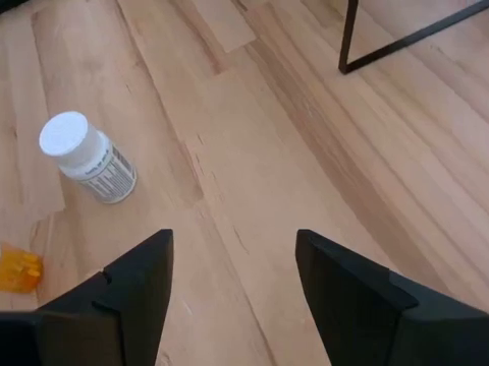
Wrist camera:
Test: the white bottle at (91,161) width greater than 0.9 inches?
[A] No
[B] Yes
[B] Yes
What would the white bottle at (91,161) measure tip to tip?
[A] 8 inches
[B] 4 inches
[B] 4 inches
